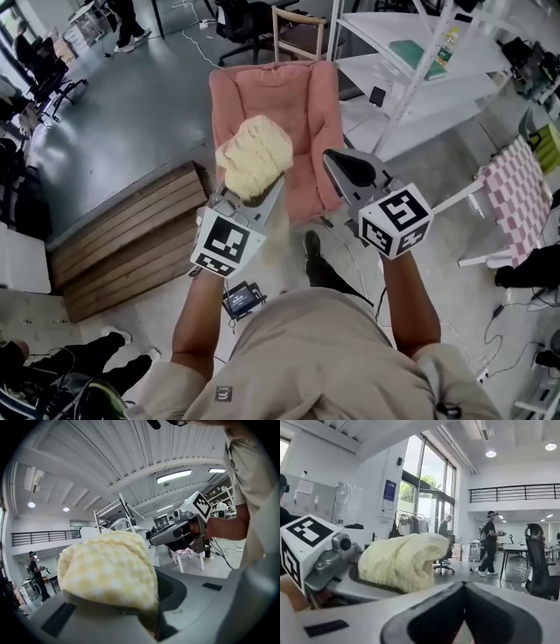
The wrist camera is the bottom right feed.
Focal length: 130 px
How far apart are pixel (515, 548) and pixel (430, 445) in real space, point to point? 477cm
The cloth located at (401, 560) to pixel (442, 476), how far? 595cm
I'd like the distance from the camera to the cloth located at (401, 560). 15cm
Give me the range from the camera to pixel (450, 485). 601cm
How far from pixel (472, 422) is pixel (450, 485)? 299cm
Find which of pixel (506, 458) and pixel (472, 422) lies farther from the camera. pixel (506, 458)
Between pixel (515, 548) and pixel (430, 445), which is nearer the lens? pixel (515, 548)
